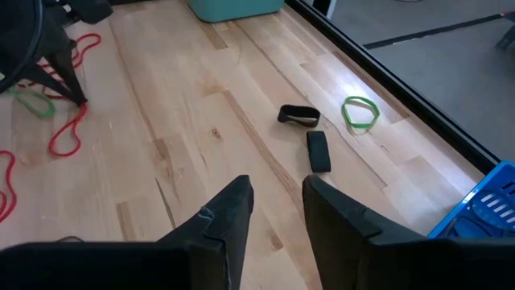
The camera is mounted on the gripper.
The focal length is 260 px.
how far do the fingers have to go forward to get to the blue basket at (x=481, y=217)
(1) 141 mm
(2) 223 mm
1

up/down in my cam frame to face the teal basket at (x=213, y=11)
(1) down
(2) up
2

I'd like to know the vertical offset, gripper frame, from my fingers' line to the blue basket at (x=481, y=217).
(1) 120 mm down
(2) 120 mm up
1

Where is the teal basket at (x=213, y=11) left-right relative to the gripper fingers, and how far?
(1) 87 mm to the right
(2) 87 mm to the left
2

can u tell if the blue basket at (x=481, y=217) is left or right of gripper
(1) left
(2) right
2

Depth reading at the teal basket at (x=213, y=11)?
(1) 296 mm
(2) 462 mm
(3) 723 mm
(4) 1130 mm
2

